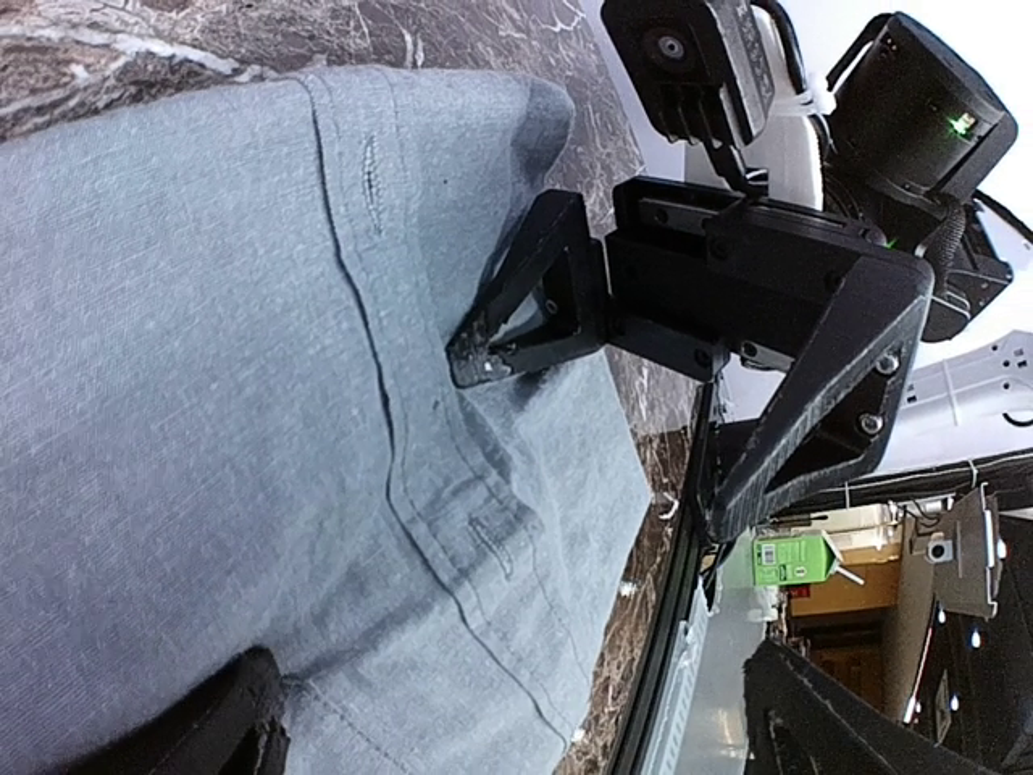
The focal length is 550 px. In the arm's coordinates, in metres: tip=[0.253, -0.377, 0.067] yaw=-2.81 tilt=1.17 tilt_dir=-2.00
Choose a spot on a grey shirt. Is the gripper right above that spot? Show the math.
Grey shirt: pixel (210, 404)
Going straight down, the gripper lands at: (391, 664)
Error right in the image ≈ -0.049 m
Error up in the image ≈ 0.046 m
Image right, in the arm's axes = (cos(yaw), sin(yaw)) = (cos(-2.81), sin(-2.81)) = (-0.946, -0.326)
Image up, in the arm's axes = (-sin(yaw), cos(yaw)) = (0.326, -0.946)
Move = error right · image right + error up · image up = -0.049 · (-0.946, -0.326) + 0.046 · (0.326, -0.946) = (0.061, -0.028) m
Target = tip + move = (0.253, -0.377) + (0.061, -0.028) = (0.314, -0.405) m
Distance to move = √(0.061² + (-0.028)²) = 0.067 m
Lined up (within 0.02 m)? 0.067 ≥ 0.02, so no
